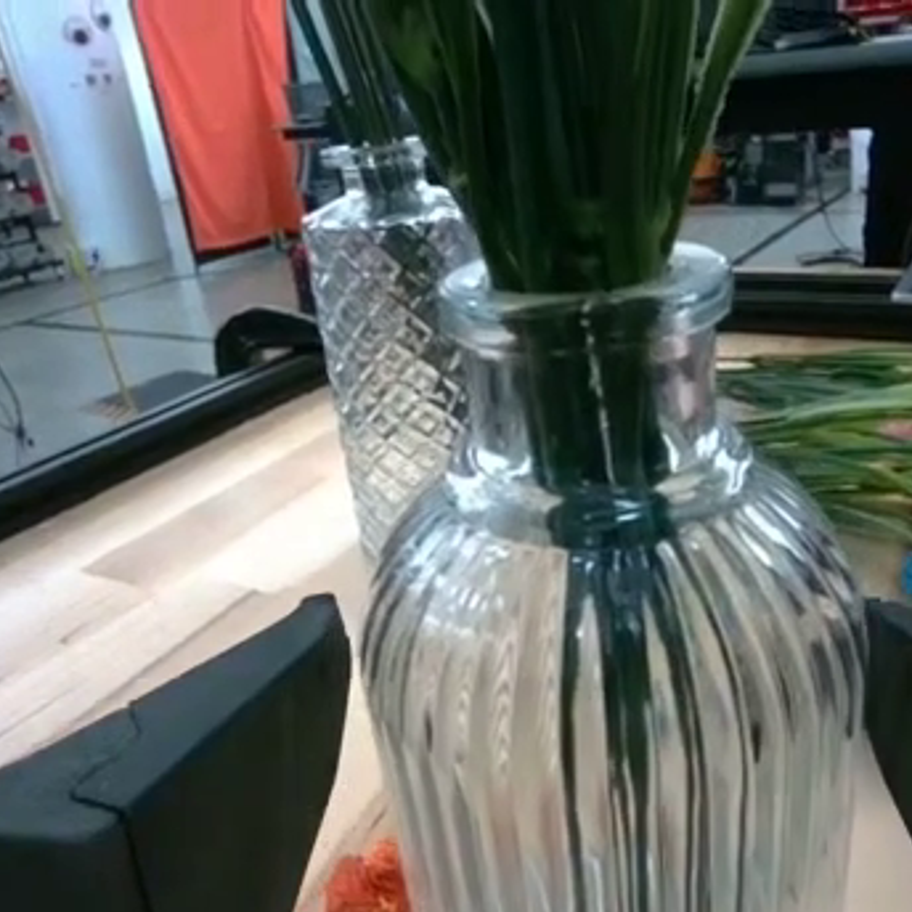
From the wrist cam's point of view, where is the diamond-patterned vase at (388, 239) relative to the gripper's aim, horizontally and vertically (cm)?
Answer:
4.9 cm left; 3.8 cm up
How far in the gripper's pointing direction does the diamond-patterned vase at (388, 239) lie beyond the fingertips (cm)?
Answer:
roughly 15.2 cm
